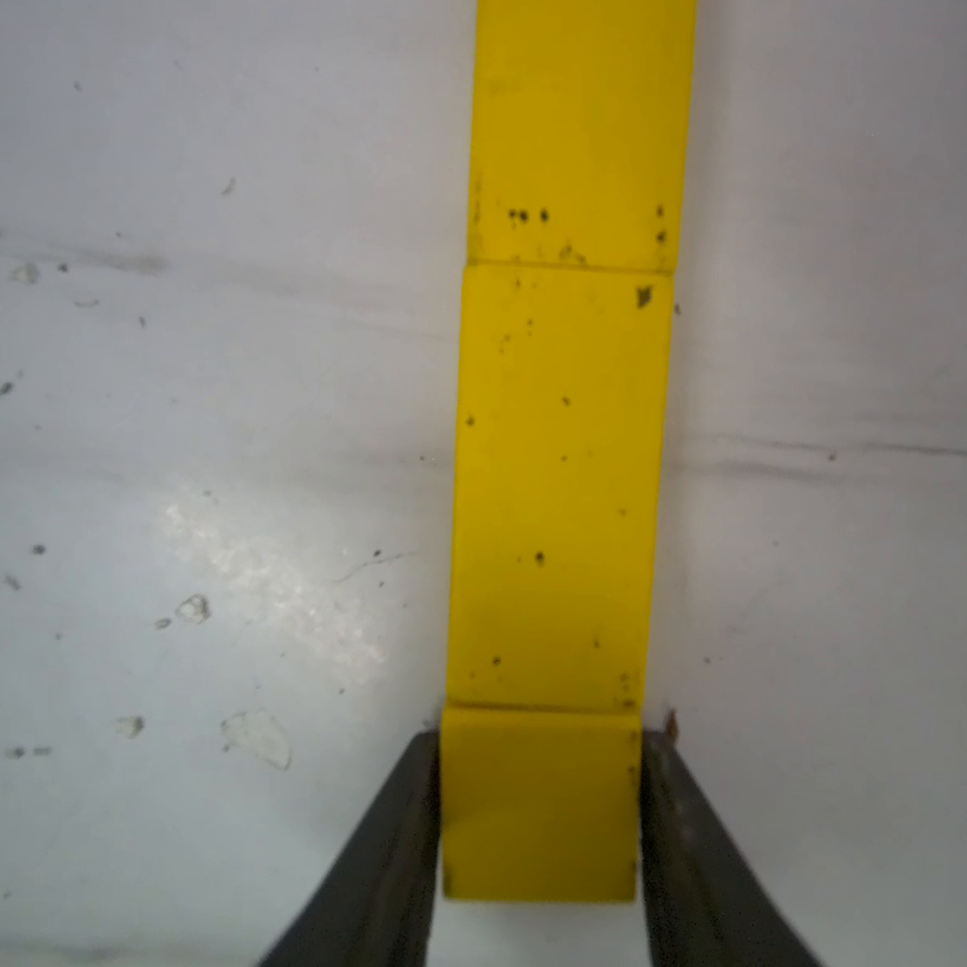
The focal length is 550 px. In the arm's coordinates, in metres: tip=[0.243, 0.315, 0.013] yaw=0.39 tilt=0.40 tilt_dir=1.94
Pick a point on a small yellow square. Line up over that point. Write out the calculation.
Small yellow square: pixel (538, 810)
Where the gripper would land: (539, 771)
Gap right in the image ≈ 0.001 m
Gap up in the image ≈ 0.002 m
Image right, in the arm's axes = (cos(yaw), sin(yaw)) = (cos(0.39), sin(0.39)) = (0.925, 0.380)
Image up, in the arm's axes = (-sin(yaw), cos(yaw)) = (-0.380, 0.925)
Move = gap right · image right + gap up · image up = 0.001 · (0.925, 0.380) + 0.002 · (-0.380, 0.925) = (0.000, 0.002) m
Target = tip + move = (0.243, 0.315) + (0.000, 0.002) = (0.243, 0.317) m
Length of the move = √(0.000² + 0.002²) = 0.002 m
Lined up before moving (within 0.02 m)? 0.002 < 0.02, so yes
